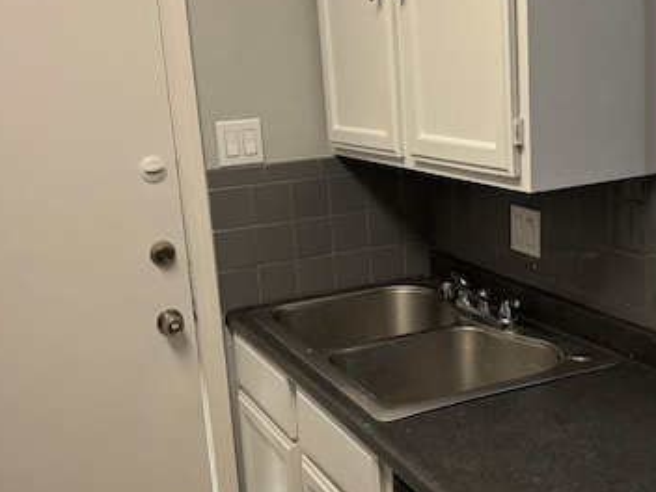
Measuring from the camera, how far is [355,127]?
2.16m

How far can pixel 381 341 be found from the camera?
204cm

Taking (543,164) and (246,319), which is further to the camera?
(246,319)

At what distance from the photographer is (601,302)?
185 centimetres

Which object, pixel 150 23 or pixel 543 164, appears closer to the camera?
pixel 543 164

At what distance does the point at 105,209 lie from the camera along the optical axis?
2183 millimetres

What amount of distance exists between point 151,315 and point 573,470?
4.12ft

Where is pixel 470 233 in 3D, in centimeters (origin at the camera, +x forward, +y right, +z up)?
(233, 38, 3)

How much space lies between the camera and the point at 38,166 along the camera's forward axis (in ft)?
6.93

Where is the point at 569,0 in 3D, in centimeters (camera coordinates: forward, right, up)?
(149, 42, 42)

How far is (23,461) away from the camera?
88.3 inches

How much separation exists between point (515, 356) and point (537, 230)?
11.8 inches

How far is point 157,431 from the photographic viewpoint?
2338 millimetres

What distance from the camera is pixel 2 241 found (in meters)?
2.13

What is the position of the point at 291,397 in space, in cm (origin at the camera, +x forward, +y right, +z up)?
(195, -8, -33)

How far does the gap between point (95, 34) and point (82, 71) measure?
0.09 meters

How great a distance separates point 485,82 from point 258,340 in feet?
2.87

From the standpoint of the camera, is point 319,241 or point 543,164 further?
point 319,241

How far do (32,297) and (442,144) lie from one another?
1.07 metres

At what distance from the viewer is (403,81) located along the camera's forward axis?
1.88 metres

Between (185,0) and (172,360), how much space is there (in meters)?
0.90
